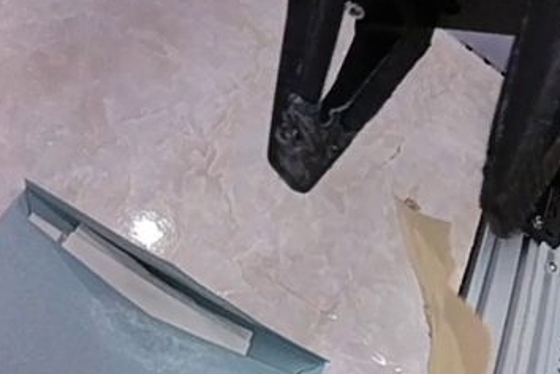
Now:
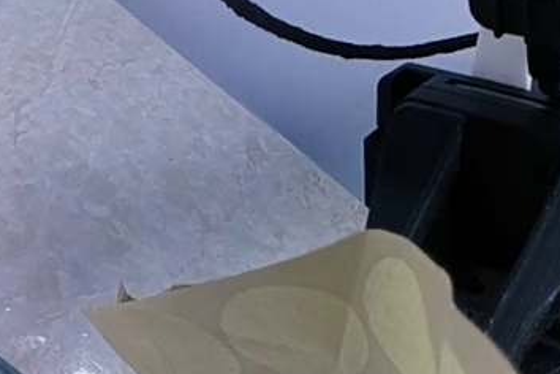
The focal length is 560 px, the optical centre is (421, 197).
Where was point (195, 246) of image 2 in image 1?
[249, 61]
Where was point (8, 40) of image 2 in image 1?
out of view
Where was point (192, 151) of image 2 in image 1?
out of view
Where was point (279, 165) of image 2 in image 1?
out of view
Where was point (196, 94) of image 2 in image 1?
out of view
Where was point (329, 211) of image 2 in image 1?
hidden
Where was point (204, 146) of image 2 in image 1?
out of view
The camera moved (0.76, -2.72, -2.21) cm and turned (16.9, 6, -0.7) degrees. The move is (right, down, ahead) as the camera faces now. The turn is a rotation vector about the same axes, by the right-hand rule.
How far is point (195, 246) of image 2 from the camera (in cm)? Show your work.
In image 1: (249, 61)
Lens distortion: too large to triangulate
Estimated depth: about 47.5 cm
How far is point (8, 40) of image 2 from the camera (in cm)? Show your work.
In image 1: out of view, so can't triangulate
Estimated depth: about 47.7 cm
